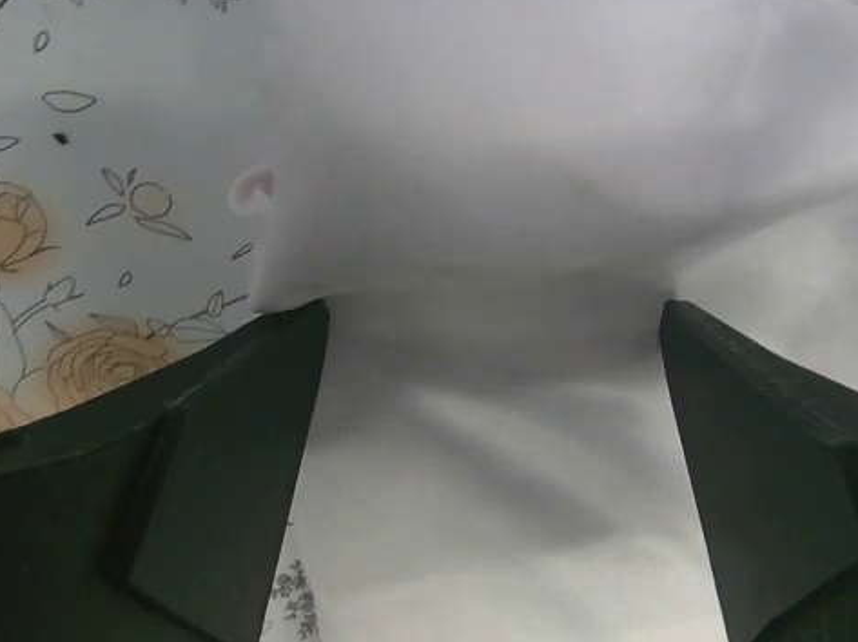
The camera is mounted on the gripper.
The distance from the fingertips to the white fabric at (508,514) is 53mm.
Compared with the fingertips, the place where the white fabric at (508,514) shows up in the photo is lower.
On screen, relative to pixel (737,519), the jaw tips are higher.
